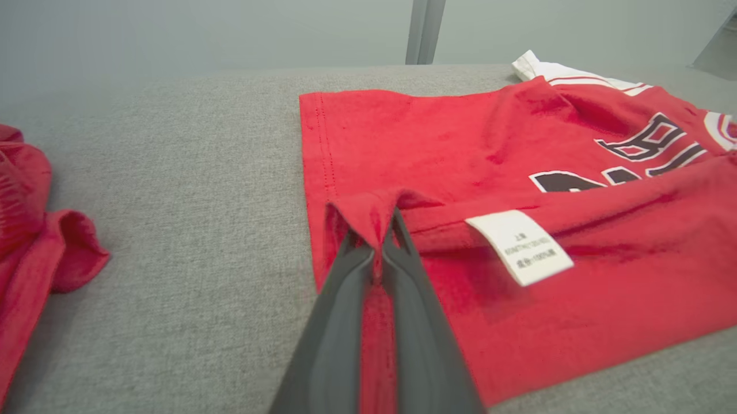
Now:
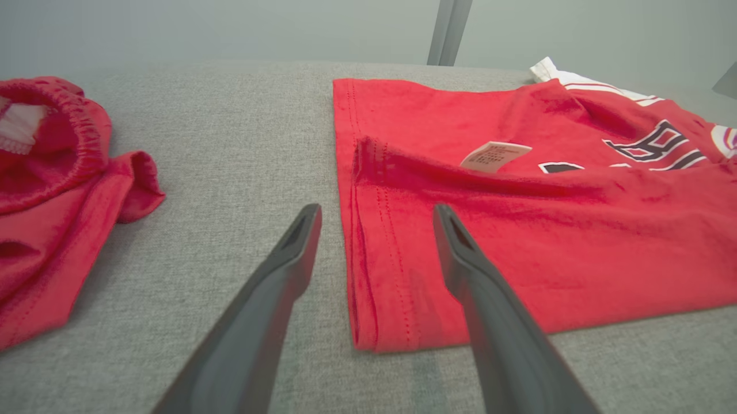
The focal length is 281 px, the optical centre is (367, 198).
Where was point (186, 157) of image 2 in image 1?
[136, 202]
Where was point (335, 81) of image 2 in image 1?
[301, 97]
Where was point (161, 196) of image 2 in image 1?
[105, 256]
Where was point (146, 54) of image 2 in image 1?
[108, 72]
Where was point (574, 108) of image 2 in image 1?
[561, 107]
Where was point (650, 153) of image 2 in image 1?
[646, 150]
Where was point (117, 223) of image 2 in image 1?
[54, 296]
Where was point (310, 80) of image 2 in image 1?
[276, 94]
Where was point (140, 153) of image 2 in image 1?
[71, 213]
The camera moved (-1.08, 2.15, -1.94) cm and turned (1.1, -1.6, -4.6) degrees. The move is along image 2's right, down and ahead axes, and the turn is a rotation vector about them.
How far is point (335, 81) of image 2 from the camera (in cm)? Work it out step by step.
In image 1: (301, 97)
Lens distortion: small
With the camera's turn undone = (301, 97) rotated by (-1.1, 1.6, 4.6) degrees = (318, 99)
Parallax in y = 99 - 81 = 18 px
Pixels from centre = 99 - 198 = -99 px
Depth = (focal length · move down - pixels from centre · move ahead) / parallax = (281 · 2.15 - (-99) · (-1.94)) / 18 = (604.15 - 192.06) / 18 = 412.09 / 18 = 22.9 cm
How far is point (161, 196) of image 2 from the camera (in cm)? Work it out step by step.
In image 1: (105, 256)
Lens distortion: too large to triangulate
Depth by eye ≈ 15.4 cm
